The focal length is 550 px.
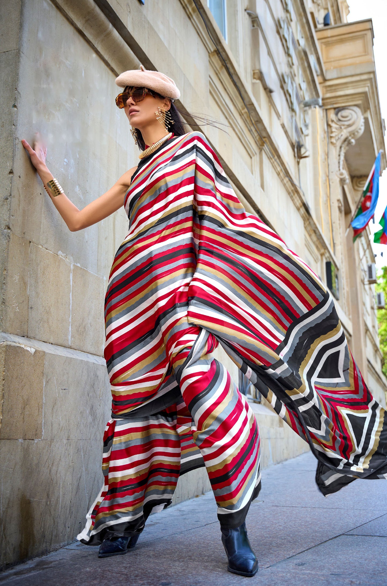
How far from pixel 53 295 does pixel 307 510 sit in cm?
192

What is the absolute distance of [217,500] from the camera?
1903 millimetres

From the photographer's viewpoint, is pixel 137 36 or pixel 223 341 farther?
pixel 137 36

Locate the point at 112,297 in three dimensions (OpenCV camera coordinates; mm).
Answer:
(-345, 21, 2363)

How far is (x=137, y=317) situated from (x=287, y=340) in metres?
0.65

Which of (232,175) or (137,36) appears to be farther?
(232,175)

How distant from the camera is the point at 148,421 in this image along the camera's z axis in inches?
91.4

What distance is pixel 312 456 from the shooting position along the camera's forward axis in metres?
8.42

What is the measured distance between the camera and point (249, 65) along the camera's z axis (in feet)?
27.5

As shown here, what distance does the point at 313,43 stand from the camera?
14195 millimetres

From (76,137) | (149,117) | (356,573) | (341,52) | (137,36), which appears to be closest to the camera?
(356,573)

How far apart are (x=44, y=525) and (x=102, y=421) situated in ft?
2.38

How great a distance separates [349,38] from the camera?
1603cm

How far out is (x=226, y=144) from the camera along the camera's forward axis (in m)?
6.29

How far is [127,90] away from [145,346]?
3.98ft

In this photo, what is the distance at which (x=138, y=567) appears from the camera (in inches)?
77.4

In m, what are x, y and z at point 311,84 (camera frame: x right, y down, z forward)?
(3.03, -5.34, 14.23)

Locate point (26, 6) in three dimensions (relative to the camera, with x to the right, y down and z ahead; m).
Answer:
(-0.79, -1.35, 2.62)

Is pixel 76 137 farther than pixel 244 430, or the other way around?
pixel 76 137

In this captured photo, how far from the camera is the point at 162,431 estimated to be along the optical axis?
2355 millimetres

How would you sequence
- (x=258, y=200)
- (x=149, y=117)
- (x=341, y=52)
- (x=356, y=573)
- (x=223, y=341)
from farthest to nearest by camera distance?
(x=341, y=52) > (x=258, y=200) > (x=149, y=117) > (x=223, y=341) > (x=356, y=573)

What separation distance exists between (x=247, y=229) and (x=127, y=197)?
1.86 feet

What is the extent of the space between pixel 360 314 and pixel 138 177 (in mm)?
17528
